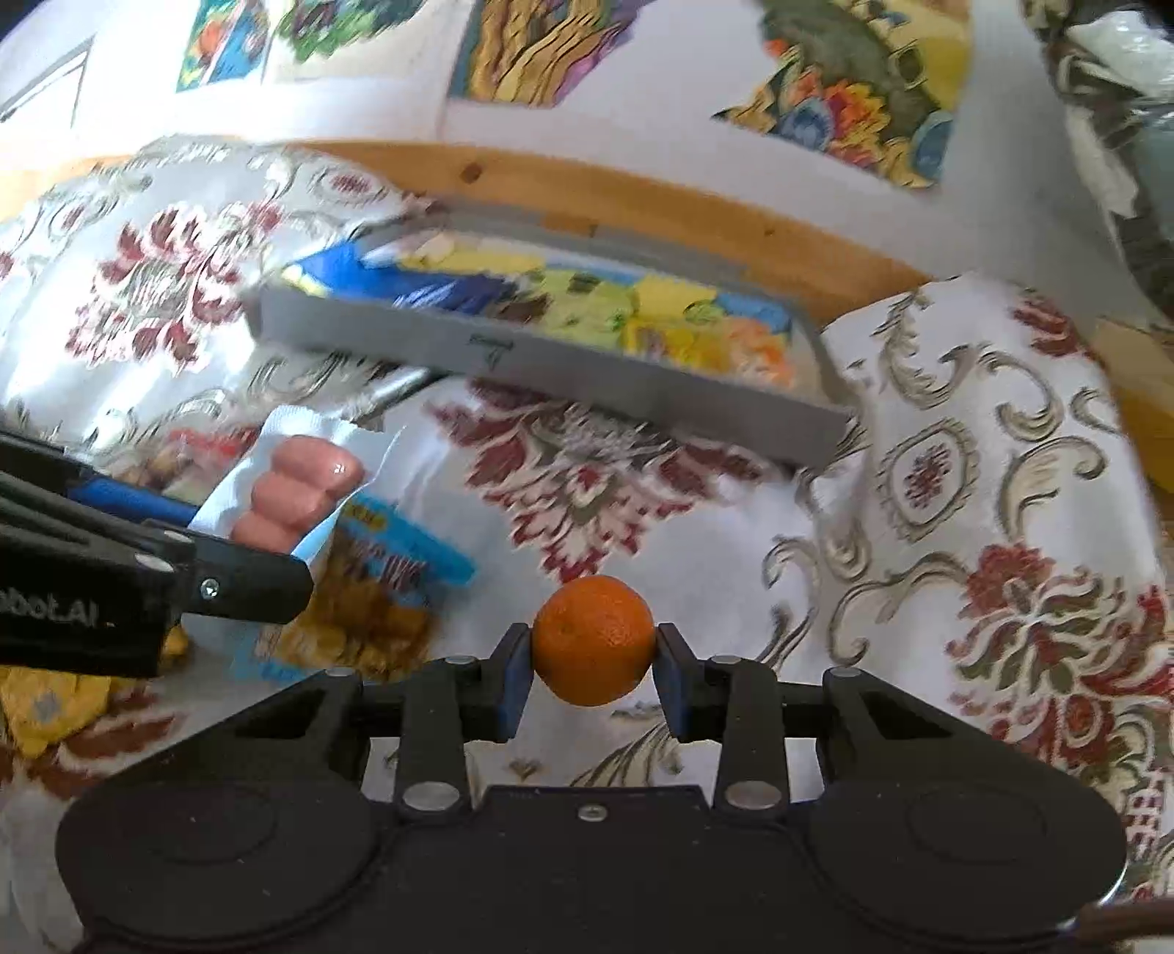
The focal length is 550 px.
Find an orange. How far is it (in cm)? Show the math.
Position in the image: (593, 647)
Opposite edges: (548, 686), (639, 596)
Span in pixels = √((639 − 548)² + (686 − 596)²) = 128 px
True span ≈ 3.2 cm
Depth = focal length × true span ÷ span in pixels = 550 × 3.2 ÷ 128 = 13.8 cm
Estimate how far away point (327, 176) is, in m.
0.371
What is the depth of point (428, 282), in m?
0.397
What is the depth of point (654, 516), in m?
0.221
